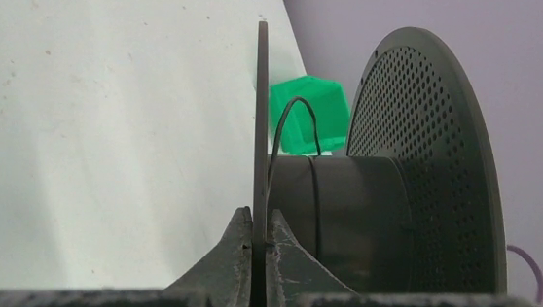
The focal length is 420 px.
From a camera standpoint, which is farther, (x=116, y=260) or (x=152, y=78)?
(x=152, y=78)

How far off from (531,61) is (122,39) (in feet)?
2.250

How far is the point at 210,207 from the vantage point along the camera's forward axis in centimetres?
53.4

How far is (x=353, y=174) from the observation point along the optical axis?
0.176 metres

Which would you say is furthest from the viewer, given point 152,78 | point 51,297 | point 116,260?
point 152,78

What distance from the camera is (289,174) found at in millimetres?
175

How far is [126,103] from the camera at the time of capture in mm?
475

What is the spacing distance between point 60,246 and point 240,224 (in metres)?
0.303

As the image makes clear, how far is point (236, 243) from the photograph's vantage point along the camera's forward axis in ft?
0.350

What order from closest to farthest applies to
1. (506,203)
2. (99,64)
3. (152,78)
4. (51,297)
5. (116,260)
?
(51,297), (116,260), (99,64), (152,78), (506,203)

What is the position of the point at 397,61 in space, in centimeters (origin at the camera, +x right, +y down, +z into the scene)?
(5.3, -3.9, 17.8)

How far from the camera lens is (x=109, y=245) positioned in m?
0.400

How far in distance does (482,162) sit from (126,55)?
460 millimetres

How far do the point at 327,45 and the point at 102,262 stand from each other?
71.0 centimetres

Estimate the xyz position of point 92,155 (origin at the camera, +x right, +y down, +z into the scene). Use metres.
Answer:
(-0.179, 0.003, 0.417)

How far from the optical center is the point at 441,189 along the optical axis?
140 millimetres

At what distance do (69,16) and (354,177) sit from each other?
0.404 m

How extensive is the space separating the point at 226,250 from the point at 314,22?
0.918m

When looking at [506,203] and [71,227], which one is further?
[506,203]

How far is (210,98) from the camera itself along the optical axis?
60.6 centimetres

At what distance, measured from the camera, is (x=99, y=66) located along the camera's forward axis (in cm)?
46.1

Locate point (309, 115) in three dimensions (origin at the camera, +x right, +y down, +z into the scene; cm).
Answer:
(7.6, -7.6, 84.0)

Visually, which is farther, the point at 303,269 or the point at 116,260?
the point at 116,260
